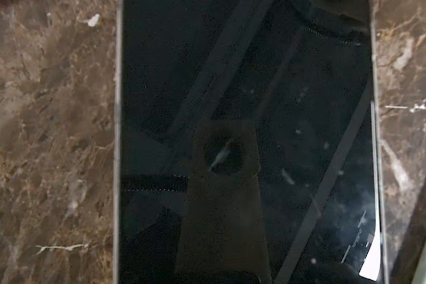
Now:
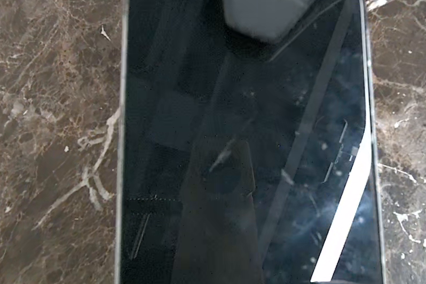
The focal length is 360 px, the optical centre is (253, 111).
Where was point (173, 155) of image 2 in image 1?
moved
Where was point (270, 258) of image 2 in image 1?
moved
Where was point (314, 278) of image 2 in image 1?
moved
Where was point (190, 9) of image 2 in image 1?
moved
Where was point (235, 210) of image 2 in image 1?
moved
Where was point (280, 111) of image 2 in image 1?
moved
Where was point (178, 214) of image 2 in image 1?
moved
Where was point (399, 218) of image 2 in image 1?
out of view
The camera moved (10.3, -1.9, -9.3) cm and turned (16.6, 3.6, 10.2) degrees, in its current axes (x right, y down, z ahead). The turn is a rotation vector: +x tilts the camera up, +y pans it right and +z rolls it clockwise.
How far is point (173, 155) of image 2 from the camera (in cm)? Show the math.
In image 1: it moved, so can't triangulate
Estimated depth: about 9.4 cm
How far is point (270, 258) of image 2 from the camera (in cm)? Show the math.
In image 1: it moved, so can't triangulate
Estimated depth: about 9.2 cm
